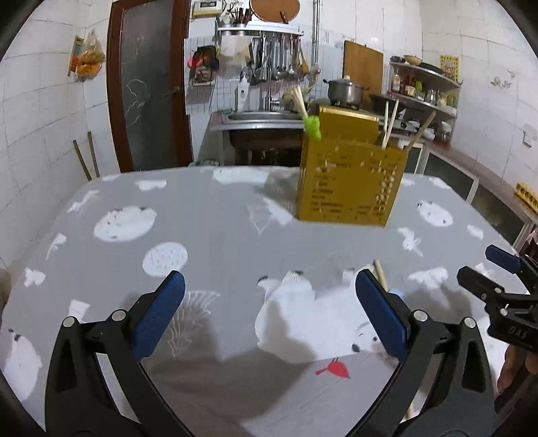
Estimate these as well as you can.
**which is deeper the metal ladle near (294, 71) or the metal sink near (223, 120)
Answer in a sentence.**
In this photo, of the metal ladle near (294, 71) and the metal sink near (223, 120), the more distant one is the metal ladle.

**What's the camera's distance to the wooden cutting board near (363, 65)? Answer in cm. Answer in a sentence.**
Seen from the camera, the wooden cutting board near (363, 65) lies at a depth of 128.2 centimeters.

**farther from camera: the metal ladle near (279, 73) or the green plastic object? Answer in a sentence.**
Of the metal ladle near (279, 73) and the green plastic object, the more distant from the viewpoint is the metal ladle.

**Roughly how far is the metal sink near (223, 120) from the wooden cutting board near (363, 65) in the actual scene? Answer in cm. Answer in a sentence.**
The vector from the metal sink near (223, 120) to the wooden cutting board near (363, 65) has a length of 132.9 centimeters.

